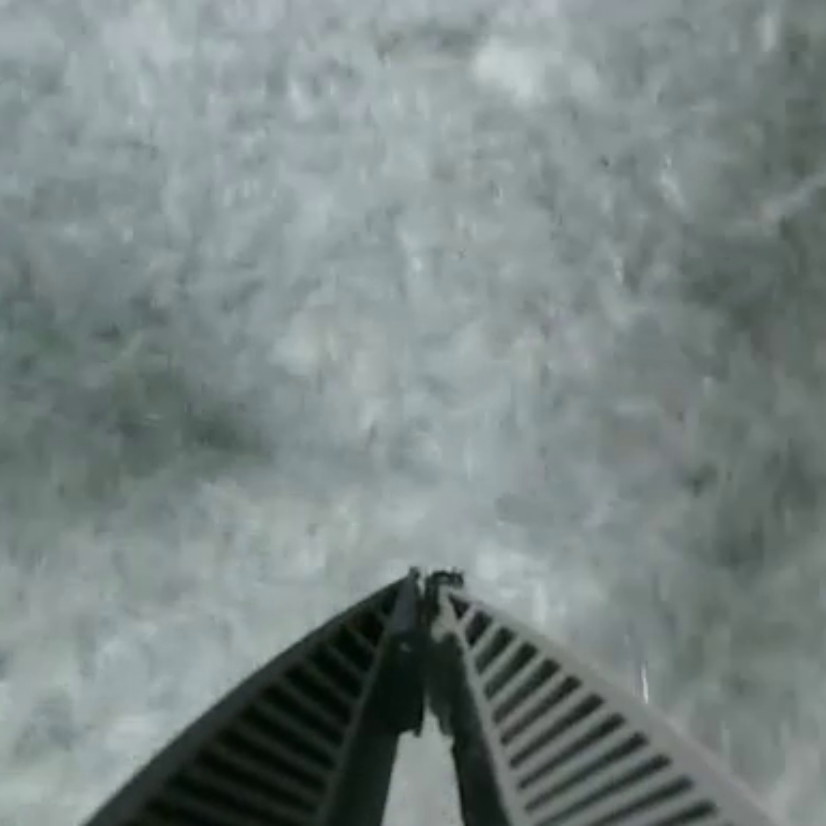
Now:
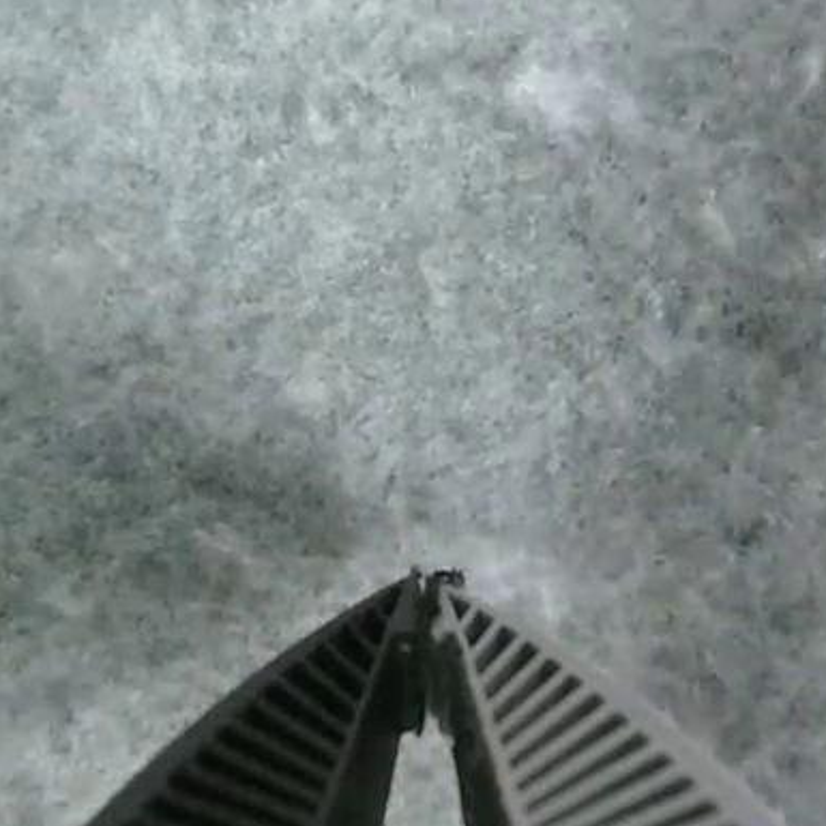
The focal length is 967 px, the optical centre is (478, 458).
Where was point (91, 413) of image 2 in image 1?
[103, 373]
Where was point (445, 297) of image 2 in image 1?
[421, 261]
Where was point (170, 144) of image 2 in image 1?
[165, 122]
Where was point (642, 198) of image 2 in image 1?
[604, 163]
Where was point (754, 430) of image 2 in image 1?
[707, 381]
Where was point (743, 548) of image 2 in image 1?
[696, 490]
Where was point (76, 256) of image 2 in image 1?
[85, 229]
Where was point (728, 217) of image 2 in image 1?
[685, 180]
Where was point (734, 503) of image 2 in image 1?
[689, 448]
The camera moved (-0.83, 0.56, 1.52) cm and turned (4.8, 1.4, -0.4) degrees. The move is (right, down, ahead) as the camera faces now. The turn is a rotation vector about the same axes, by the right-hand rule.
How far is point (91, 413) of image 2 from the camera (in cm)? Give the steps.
In image 1: (103, 373)
Lens distortion: small
Corrected for the turn = (103, 373) rotated by (-4.8, -1.4, 0.4) degrees = (77, 451)
Parallax in y = 451 − 413 = 38 px
Pixels from centre = 451 − 458 = -7 px
Depth = (focal length × move down − pixels from centre × move ahead) / parallax = (967 × 0.56 − (-7) × 1.52) / 38 = (541.52 − (-10.64)) / 38 = 552.16 / 38 = 14.5 cm
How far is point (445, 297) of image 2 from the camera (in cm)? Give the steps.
In image 1: (421, 261)
Lens distortion: small
Corrected for the turn = (421, 261) rotated by (-4.8, -1.4, 0.4) degrees = (399, 343)
Parallax in x = 399 − 445 = -46 px
Pixels from centre = 399 − 478 = -79 px
Depth = (focal length × move right − pixels from centre × move ahead) / parallax = (967 × (-0.83) − (-79) × 1.52) / (-46) = (-802.61 − (-120.08)) / (-46) = -682.53 / (-46) = 14.8 cm
